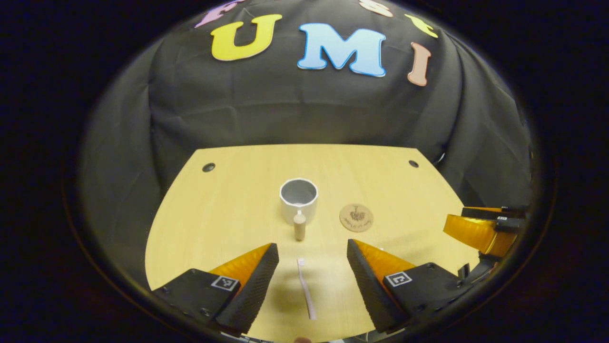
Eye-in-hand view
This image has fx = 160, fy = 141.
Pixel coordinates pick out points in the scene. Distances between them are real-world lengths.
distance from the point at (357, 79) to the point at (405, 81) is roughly 28.5 centimeters
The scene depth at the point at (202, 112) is 55.6 centimeters.
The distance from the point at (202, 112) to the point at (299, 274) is 80.9 centimeters.
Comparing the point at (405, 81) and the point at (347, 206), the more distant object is the point at (405, 81).
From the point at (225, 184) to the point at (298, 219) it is 33.4 centimeters.
